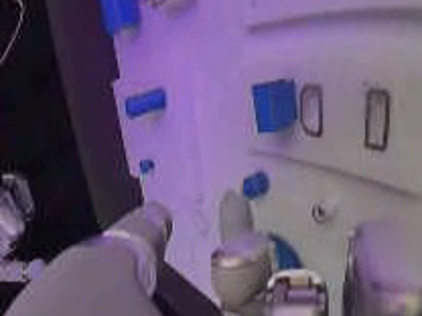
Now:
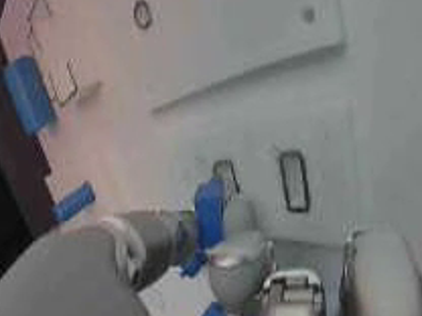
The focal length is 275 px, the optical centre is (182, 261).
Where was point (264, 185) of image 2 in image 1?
[347, 117]
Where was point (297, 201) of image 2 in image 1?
[375, 139]
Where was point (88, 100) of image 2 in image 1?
[181, 7]
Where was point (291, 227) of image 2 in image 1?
[364, 163]
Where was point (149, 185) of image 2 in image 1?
[227, 99]
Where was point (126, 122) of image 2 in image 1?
[219, 33]
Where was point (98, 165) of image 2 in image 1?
[178, 70]
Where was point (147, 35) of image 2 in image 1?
out of view
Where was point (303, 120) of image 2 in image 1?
[394, 65]
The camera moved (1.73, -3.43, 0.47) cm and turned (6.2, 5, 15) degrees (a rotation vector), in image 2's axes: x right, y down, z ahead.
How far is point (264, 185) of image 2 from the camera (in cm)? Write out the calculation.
Same point in image 1: (347, 117)
Lens distortion: too large to triangulate
Estimated depth ≈ 12.3 cm
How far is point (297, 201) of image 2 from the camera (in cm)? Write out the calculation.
Same point in image 1: (375, 139)
Lens distortion: too large to triangulate
Estimated depth ≈ 11.5 cm
